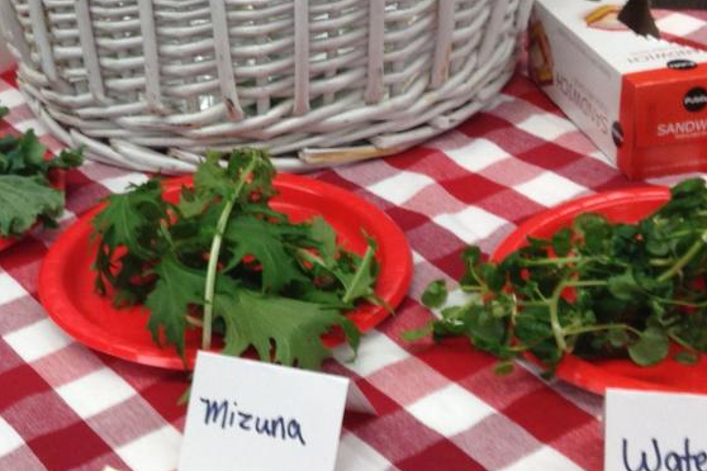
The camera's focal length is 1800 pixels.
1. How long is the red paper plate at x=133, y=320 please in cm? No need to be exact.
18 cm or so.
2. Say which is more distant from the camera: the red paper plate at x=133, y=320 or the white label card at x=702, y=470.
I think the red paper plate.
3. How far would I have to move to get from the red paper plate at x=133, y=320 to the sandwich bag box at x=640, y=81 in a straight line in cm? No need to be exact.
Approximately 29 cm.
